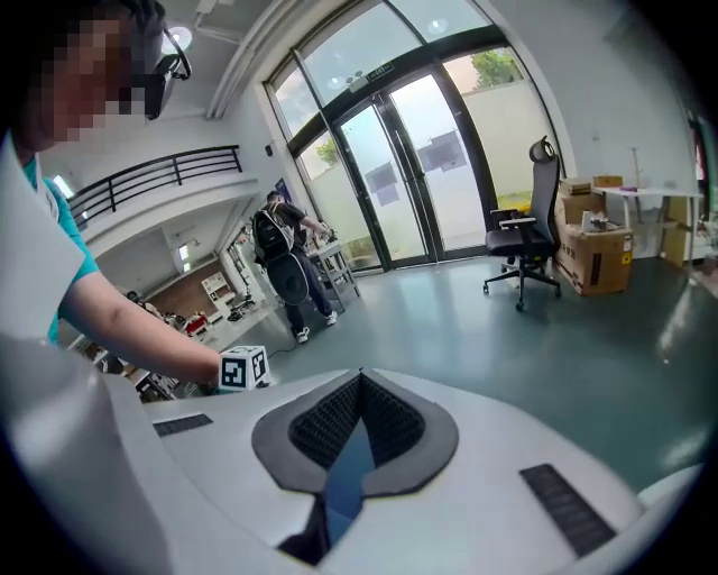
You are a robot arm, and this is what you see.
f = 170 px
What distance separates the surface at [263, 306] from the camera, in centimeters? 477.1 cm
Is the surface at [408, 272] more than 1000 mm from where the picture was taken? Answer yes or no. Yes
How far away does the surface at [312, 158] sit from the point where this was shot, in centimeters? 247.6 cm
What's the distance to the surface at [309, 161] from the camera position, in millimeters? 2532 mm
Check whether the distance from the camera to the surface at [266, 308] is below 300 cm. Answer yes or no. No
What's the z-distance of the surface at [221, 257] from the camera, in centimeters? 609.2 cm
